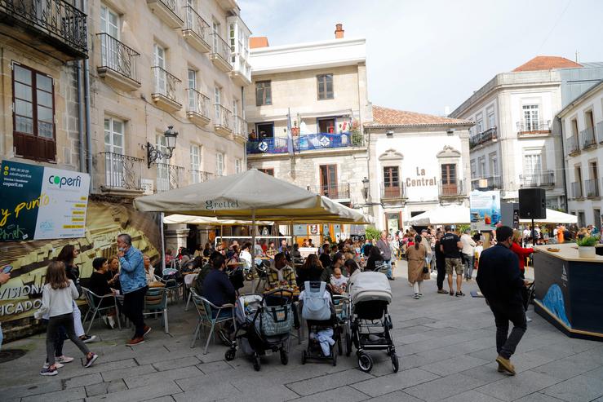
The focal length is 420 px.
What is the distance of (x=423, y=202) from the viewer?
2733 cm

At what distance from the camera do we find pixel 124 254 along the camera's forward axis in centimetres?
661

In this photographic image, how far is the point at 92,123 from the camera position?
10.8m

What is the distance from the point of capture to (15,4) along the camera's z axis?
817 cm

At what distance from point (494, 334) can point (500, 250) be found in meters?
2.44

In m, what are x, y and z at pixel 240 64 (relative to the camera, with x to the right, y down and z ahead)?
(-3.14, -7.04, 21.64)

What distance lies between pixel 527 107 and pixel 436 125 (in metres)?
9.00

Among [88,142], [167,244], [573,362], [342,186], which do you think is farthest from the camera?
[342,186]

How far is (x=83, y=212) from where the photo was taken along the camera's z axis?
9484mm

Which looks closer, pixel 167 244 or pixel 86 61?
pixel 86 61

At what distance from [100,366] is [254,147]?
23.0 meters

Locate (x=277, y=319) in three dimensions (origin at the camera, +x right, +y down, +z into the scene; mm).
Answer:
(-306, 1529, 5449)

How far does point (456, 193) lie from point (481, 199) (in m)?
9.14

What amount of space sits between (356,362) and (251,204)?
2.64m

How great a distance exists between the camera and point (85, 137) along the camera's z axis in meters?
10.4

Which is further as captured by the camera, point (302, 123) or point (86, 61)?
point (302, 123)

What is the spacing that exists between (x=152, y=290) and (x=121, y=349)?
1263 millimetres

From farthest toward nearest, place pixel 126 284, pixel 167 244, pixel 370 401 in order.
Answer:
pixel 167 244
pixel 126 284
pixel 370 401

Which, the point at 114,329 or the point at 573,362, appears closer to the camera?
the point at 573,362

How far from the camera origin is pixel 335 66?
27.5 m

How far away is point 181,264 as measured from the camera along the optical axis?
11.7 m

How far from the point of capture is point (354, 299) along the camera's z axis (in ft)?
18.6

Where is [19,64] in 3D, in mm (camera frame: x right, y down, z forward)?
(-5671, -2737, 8469)
